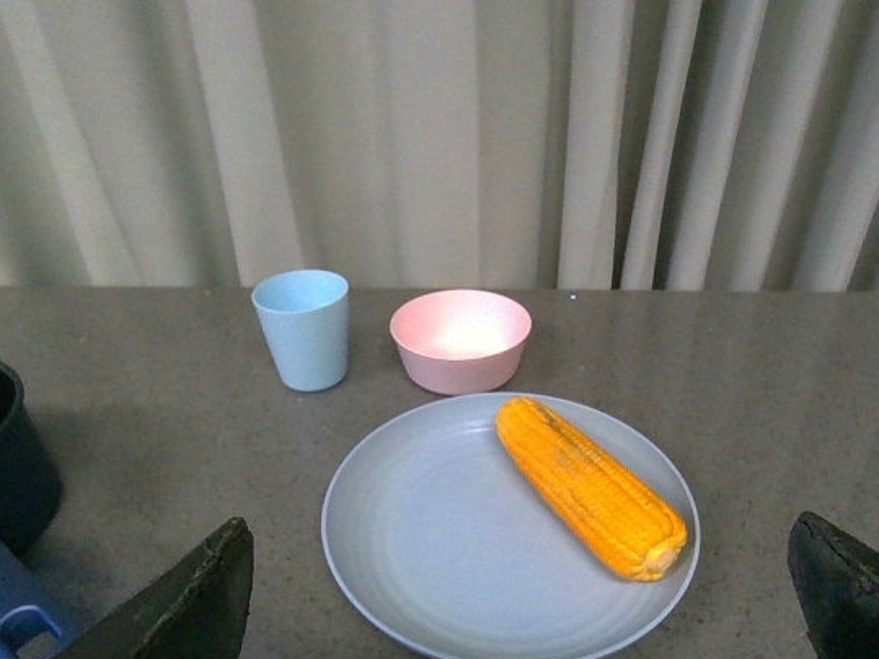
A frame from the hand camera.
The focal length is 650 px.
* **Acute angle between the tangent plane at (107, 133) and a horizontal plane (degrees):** 85
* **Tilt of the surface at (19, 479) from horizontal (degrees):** 85
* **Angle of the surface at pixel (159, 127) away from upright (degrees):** 4
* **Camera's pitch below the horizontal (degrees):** 28
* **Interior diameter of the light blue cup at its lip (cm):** 6.9
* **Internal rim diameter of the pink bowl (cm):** 10.8
